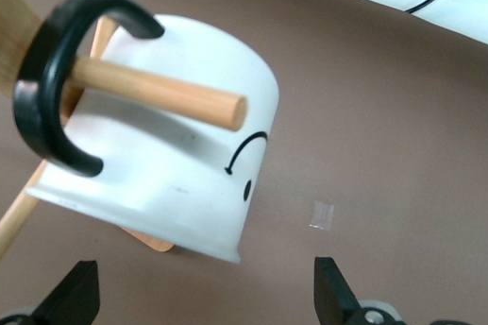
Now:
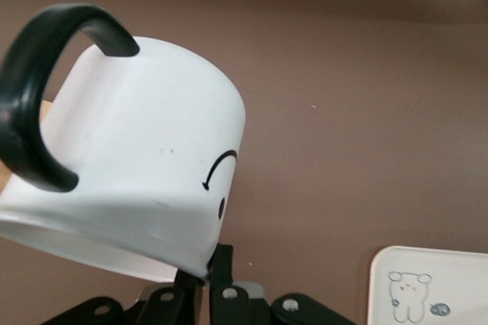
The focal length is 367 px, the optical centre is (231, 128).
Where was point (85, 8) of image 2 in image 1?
on the gripper
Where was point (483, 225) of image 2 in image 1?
out of view
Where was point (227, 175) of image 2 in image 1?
moved
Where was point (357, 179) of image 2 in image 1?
out of view
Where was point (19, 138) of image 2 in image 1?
on the gripper
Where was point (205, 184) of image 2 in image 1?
moved
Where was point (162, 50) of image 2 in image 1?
moved
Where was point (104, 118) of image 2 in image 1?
moved
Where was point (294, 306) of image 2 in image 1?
on the gripper
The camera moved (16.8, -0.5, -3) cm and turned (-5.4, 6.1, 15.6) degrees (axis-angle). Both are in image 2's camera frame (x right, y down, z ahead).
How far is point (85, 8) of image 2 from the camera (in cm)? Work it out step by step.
Same point in image 1: it moves with the camera, so can't triangulate
Depth by eye ≈ 11.4 cm
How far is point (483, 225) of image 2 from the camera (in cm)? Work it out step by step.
Same point in image 1: out of view, so can't triangulate
Depth by eye ≈ 50.0 cm
